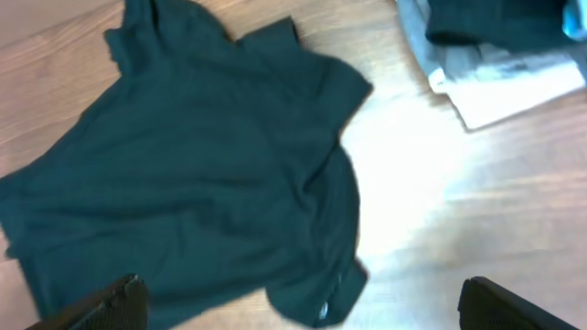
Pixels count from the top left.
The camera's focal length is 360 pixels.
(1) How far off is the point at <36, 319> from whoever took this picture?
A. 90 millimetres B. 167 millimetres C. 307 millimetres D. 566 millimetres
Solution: D.
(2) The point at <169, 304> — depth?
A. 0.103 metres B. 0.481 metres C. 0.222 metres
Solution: B.
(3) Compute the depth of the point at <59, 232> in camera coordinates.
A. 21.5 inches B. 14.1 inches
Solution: A.
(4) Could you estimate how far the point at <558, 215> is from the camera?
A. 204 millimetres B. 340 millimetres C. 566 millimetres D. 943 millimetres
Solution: B.
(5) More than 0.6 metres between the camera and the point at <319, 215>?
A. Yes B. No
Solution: B.
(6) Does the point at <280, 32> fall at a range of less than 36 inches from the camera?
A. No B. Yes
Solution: B.
